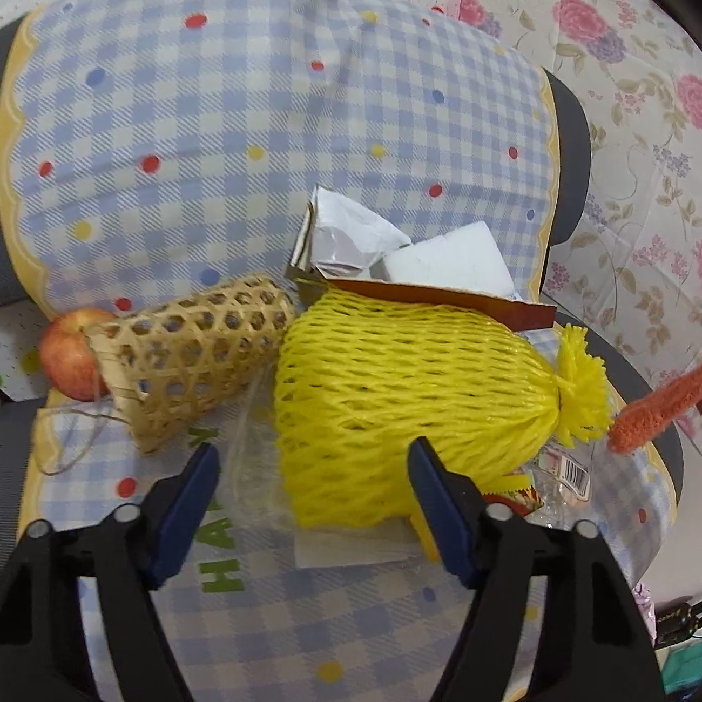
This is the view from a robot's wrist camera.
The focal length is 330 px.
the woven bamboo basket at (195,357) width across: 7 cm.
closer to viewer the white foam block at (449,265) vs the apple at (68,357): The apple.
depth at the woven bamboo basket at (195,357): 18 cm.
